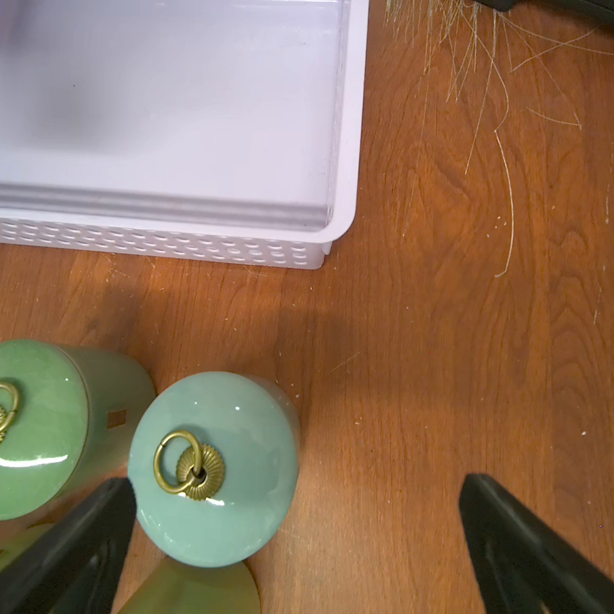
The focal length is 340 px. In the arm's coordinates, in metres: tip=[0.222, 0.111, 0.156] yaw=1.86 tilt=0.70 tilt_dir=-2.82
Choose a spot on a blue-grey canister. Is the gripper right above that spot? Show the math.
Blue-grey canister: pixel (215, 468)
Spot straight below the gripper: (309, 434)
Offset right in the image ≈ -0.040 m
Offset up in the image ≈ -0.004 m
Image right, in the arm's axes = (cos(yaw), sin(yaw)) = (cos(1.86), sin(1.86)) = (-0.285, 0.958)
Image up, in the arm's axes = (-sin(yaw), cos(yaw)) = (-0.958, -0.285)
Move = offset right × image right + offset up × image up = -0.040 × (-0.285, 0.958) + (-0.004) × (-0.958, -0.285) = (0.015, -0.037) m
Target = tip + move = (0.222, 0.111) + (0.015, -0.037) = (0.237, 0.074) m
Length of the move = √(0.015² + (-0.037)²) = 0.040 m
Lined up (within 0.02 m)? 0.040 ≥ 0.02, so no
